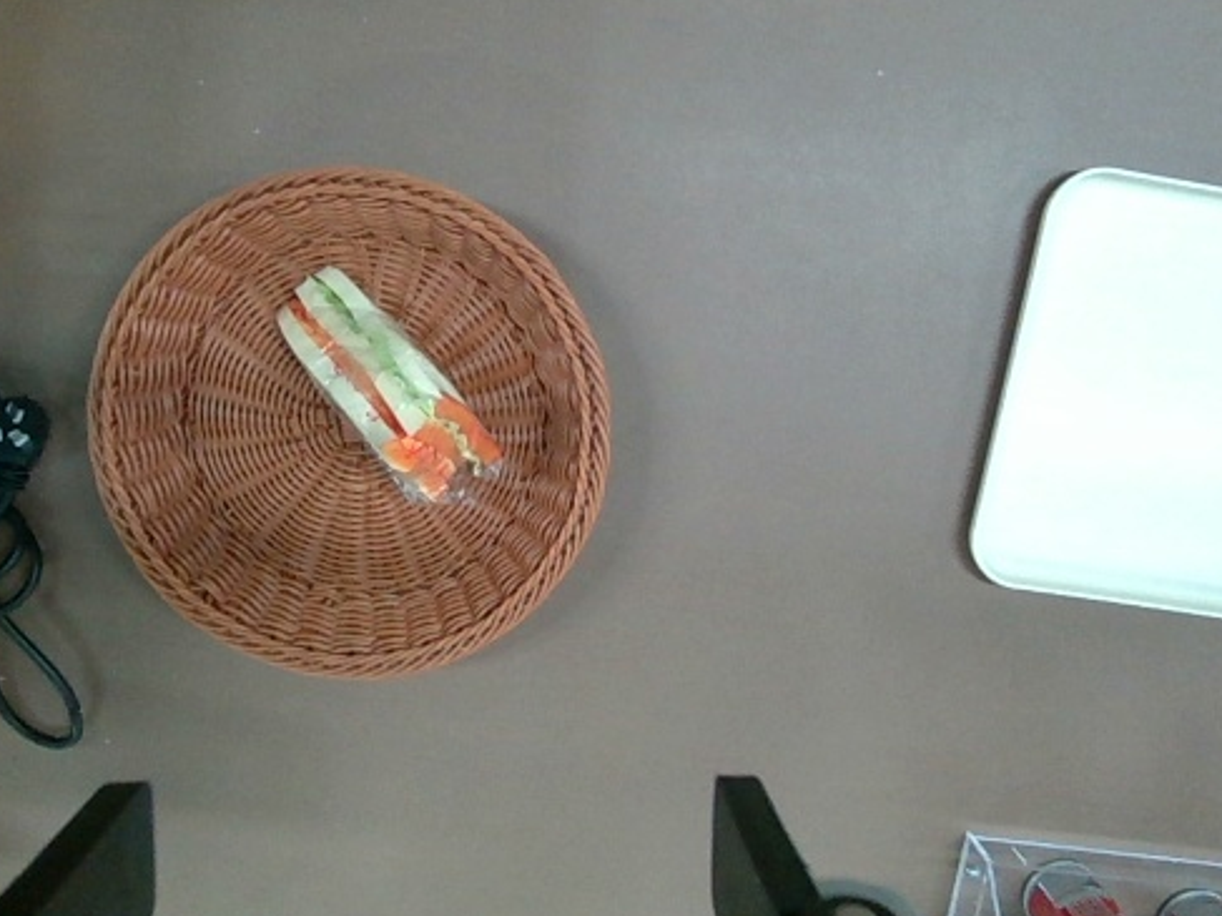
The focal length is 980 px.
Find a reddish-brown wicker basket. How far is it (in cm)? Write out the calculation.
Pixel: (227, 540)
Edge pixels: (89, 422), (608, 422)
Span in pixels = 608 - 89 = 519 px
Actual span: about 28.8 cm
Depth = focal length * actual span / span in pixels = 980 * 28.8 / 519 = 54.4 cm
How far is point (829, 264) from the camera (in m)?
0.600
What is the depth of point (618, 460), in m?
0.611
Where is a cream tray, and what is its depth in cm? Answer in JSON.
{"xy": [1193, 390], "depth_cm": 61.4}
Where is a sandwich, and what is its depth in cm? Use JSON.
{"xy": [390, 390], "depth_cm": 53.2}
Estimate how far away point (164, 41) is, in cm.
57.1
